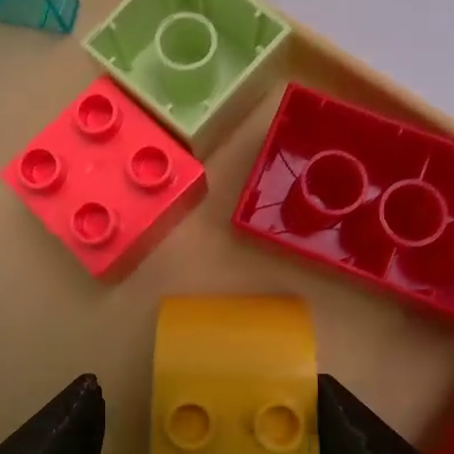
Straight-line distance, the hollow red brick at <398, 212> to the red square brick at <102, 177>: 6.2cm.
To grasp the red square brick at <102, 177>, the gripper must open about 3.4cm.
